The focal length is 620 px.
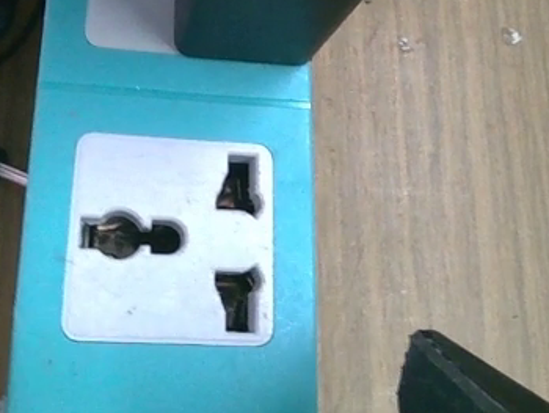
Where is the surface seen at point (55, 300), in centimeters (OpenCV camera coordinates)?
(-3.5, 1.5, 9.5)

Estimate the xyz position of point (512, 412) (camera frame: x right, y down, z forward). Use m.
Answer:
(0.025, 0.022, 0.071)

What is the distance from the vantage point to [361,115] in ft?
0.48

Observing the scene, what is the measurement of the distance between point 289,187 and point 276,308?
0.02 meters

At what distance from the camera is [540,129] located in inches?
6.13

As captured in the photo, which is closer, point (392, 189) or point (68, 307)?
point (68, 307)

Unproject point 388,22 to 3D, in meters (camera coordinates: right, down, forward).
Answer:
(0.028, -0.045, 0.153)

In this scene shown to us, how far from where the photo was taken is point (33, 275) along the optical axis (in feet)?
0.31

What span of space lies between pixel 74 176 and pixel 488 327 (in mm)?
96

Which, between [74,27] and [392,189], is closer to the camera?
[74,27]

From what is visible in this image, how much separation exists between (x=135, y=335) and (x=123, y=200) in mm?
22

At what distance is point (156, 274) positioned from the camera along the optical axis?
100mm

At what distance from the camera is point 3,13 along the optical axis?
0.12 m

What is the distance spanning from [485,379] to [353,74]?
87mm

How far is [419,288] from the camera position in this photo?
0.465ft

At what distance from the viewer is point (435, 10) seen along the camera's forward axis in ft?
0.51

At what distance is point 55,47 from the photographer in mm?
103

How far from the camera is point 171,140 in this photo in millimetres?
104

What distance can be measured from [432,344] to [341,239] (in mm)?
54

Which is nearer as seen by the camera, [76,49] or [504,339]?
[76,49]

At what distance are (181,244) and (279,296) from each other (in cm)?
1.8
